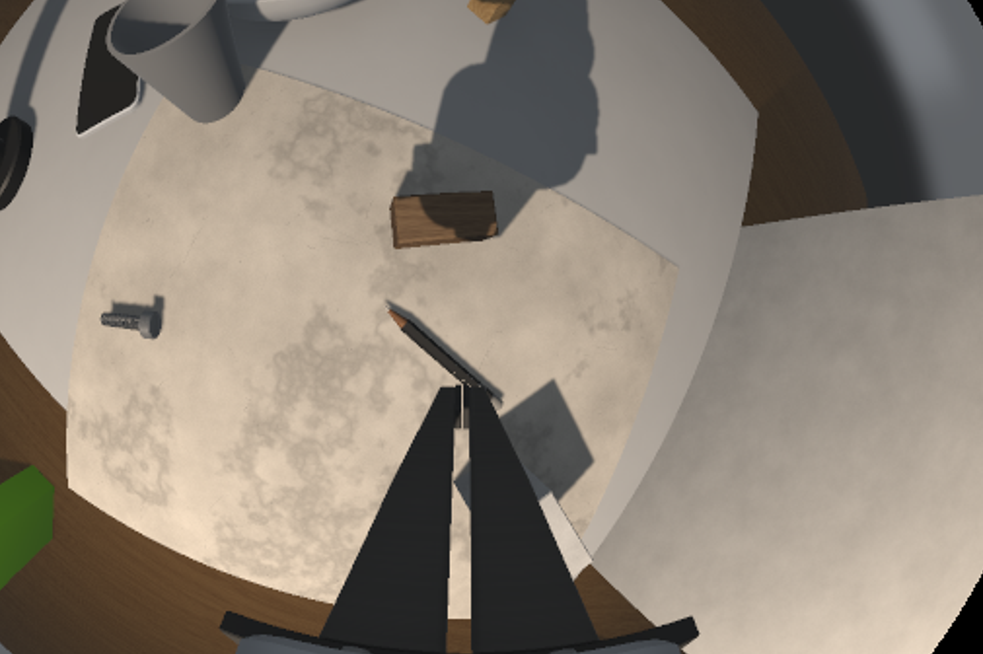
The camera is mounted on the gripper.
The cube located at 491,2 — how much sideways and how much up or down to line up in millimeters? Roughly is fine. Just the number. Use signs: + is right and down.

(23, -238)

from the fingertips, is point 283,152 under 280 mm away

yes

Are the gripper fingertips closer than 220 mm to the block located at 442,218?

yes

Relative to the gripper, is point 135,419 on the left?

yes

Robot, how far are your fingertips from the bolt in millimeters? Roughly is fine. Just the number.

208

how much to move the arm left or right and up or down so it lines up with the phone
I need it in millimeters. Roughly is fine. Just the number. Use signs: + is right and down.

(-279, -189)

